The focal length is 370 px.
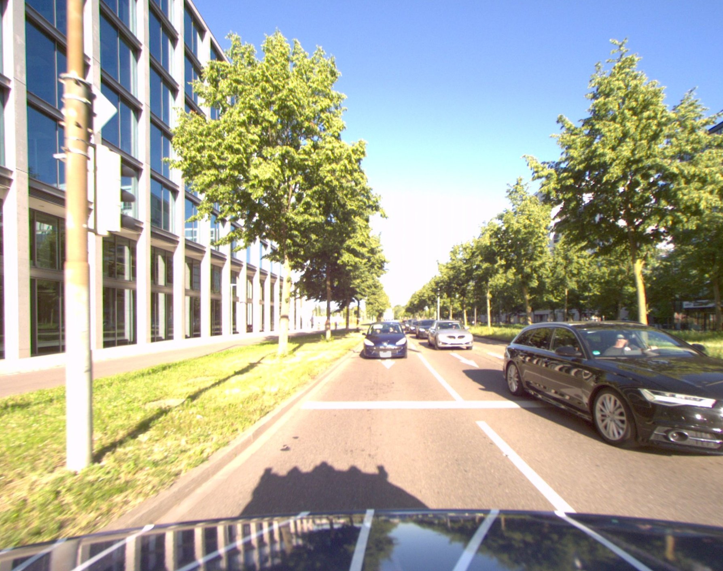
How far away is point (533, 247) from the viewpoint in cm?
2186

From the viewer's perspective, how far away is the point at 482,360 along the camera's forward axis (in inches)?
557

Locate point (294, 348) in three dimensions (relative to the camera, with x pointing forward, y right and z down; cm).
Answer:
(1901, -343, 335)

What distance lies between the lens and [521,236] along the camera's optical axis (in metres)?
22.3

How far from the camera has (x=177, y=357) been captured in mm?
16842

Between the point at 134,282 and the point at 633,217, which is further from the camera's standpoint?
the point at 134,282

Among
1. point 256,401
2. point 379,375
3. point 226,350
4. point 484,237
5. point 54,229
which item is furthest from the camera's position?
point 484,237

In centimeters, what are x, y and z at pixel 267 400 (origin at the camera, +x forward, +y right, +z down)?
(682, -177, 218)

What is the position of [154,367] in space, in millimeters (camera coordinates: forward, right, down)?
(13597, -7649, 3084)

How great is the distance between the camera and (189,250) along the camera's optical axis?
1088 inches

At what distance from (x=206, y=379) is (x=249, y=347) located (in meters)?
12.1

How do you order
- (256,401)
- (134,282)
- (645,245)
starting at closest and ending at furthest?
(256,401) → (645,245) → (134,282)

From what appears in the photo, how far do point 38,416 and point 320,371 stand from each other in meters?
6.14

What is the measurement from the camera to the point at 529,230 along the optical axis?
2145cm

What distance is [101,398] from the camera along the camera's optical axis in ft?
25.3

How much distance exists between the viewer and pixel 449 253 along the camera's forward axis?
43.1 meters

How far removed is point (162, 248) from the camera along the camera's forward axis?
26938 mm

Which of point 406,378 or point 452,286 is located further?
point 452,286

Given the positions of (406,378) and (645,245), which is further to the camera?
(645,245)

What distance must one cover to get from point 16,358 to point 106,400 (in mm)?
11503

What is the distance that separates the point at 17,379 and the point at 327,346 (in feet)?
41.6

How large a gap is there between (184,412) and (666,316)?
279ft

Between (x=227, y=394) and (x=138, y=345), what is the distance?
17.9 meters
